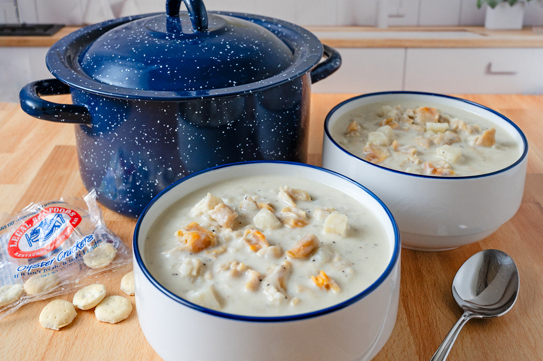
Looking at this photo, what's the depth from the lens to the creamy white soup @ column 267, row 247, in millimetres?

About 393 millimetres.

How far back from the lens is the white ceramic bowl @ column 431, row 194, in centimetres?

That's 43.4 centimetres.

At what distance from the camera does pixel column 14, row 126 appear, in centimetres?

Approximately 63.6 centimetres.

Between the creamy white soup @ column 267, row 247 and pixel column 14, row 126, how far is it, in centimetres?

Estimated: 33.8 centimetres.

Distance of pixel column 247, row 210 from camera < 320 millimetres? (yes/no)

no

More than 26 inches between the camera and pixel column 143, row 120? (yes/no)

no

